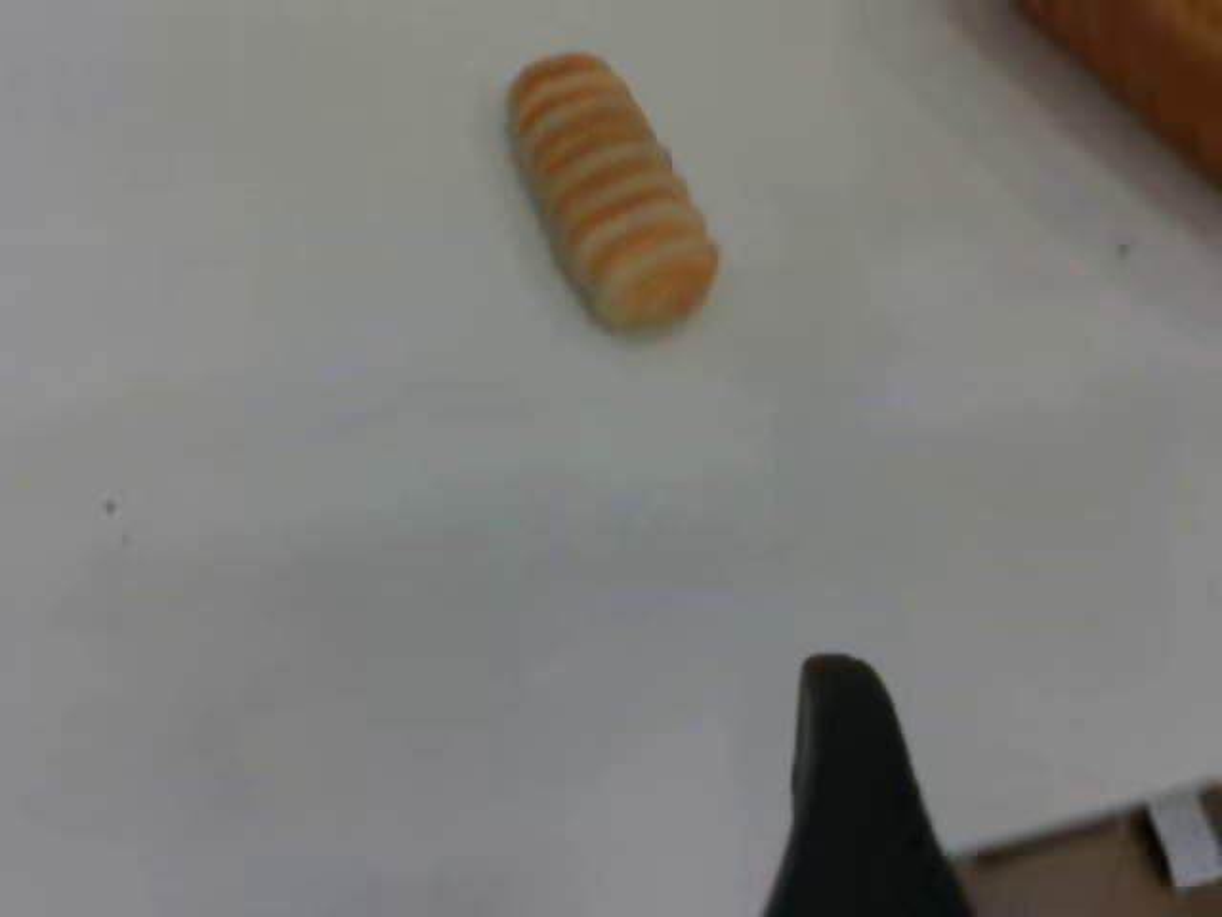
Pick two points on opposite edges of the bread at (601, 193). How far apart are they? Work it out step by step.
Actual size ~ 6.3 cm
Opposite edges: (546, 224), (668, 157)
Apparent size = sqrt((668 - 546)**2 + (224 - 157)**2) = 139 px
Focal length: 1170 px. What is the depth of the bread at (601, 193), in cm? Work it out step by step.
Depth = focal length * actual size / apparent size = 1170 * 6.3 / 139 = 53.0 cm
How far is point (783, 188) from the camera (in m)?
0.57
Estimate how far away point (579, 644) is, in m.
0.46
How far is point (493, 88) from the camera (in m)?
0.59
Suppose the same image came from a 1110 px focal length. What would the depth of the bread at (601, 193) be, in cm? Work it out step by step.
Depth = focal length * actual size / apparent size = 1110 * 6.3 / 139 = 50.3 cm
